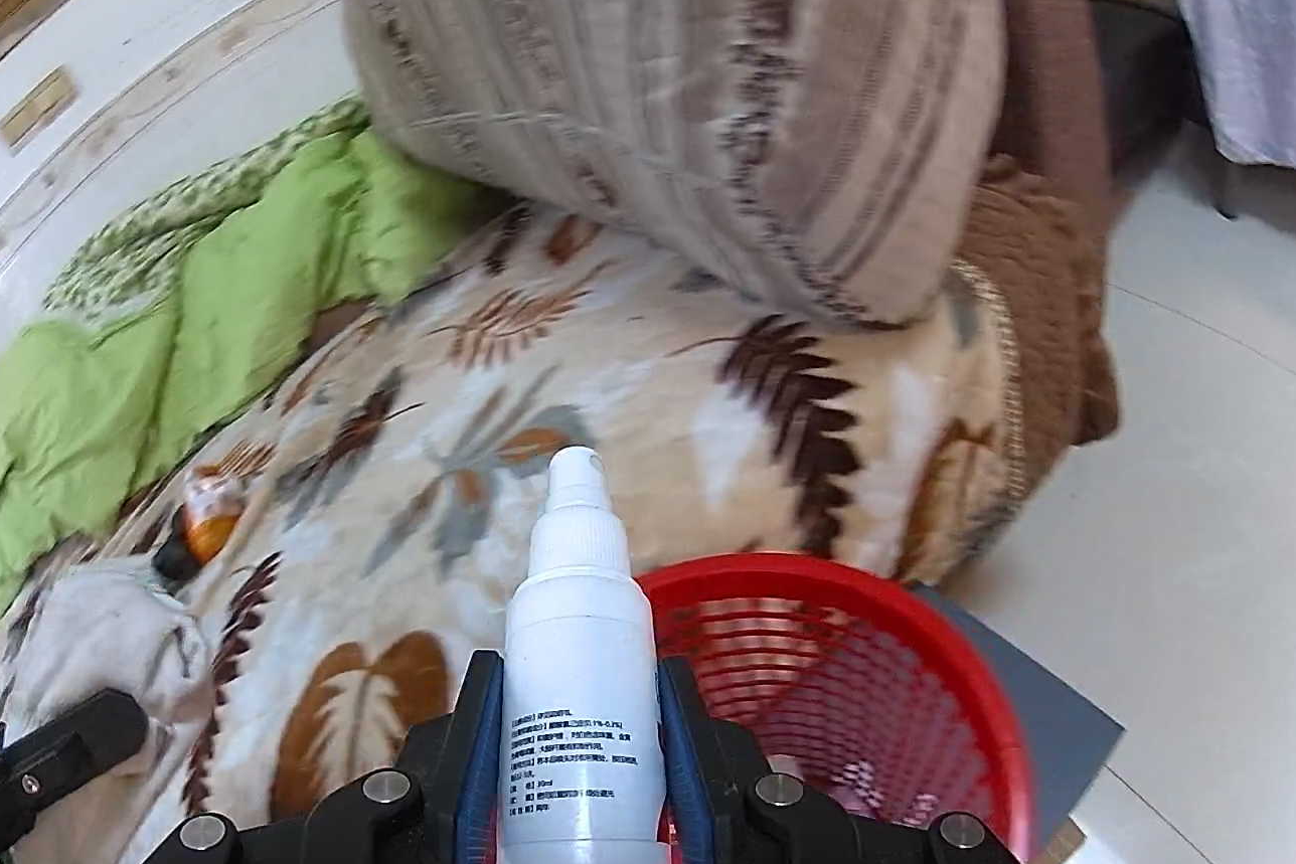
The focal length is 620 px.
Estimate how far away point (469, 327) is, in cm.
54.7
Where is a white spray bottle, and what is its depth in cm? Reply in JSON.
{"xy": [580, 698], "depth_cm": 10.2}
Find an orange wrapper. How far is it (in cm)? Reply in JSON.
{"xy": [209, 516], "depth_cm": 46.1}
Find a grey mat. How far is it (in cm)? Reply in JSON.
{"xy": [1048, 717], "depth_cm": 26.8}
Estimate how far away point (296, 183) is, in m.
0.718
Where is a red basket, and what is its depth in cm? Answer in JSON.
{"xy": [868, 687], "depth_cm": 22.6}
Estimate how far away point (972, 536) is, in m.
0.377
